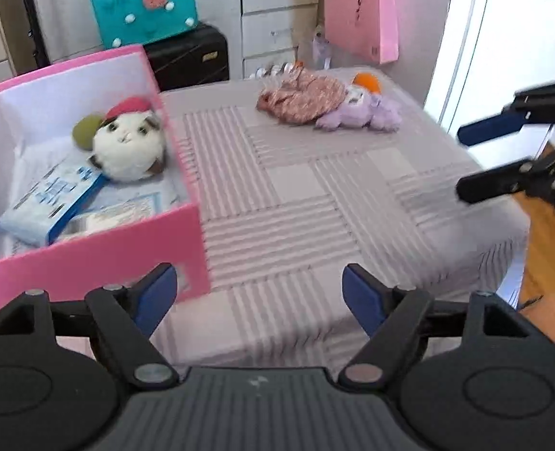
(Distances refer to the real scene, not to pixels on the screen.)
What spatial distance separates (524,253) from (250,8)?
3.906 feet

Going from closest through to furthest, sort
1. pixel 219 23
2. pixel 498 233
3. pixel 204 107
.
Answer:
1. pixel 498 233
2. pixel 204 107
3. pixel 219 23

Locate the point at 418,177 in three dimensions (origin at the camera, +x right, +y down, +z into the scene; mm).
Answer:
(166, -53, 396)

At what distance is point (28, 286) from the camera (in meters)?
0.190

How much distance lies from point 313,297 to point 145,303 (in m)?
0.198

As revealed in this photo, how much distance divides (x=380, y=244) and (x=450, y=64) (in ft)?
2.678

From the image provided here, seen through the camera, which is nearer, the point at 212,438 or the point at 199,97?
the point at 212,438

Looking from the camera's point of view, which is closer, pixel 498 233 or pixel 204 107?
pixel 498 233

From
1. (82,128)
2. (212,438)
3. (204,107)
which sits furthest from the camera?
(204,107)

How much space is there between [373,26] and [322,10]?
407 millimetres

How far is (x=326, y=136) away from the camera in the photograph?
436mm

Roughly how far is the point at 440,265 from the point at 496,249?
3.18 inches

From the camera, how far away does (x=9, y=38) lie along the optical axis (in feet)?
2.818

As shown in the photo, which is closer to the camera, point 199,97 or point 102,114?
point 102,114

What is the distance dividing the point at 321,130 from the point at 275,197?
0.133 m

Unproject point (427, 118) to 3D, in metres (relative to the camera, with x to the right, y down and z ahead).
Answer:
(0.226, -0.154, 0.484)

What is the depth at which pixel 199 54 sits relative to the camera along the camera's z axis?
0.952 metres

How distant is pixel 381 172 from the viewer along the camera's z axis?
1.310 ft

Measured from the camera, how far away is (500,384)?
0.173 ft

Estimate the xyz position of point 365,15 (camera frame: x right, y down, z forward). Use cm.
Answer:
(27.9, -63.0, 93.4)

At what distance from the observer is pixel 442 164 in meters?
0.415

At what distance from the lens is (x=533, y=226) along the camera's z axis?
3.946 feet

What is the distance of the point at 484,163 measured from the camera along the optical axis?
1.306 m
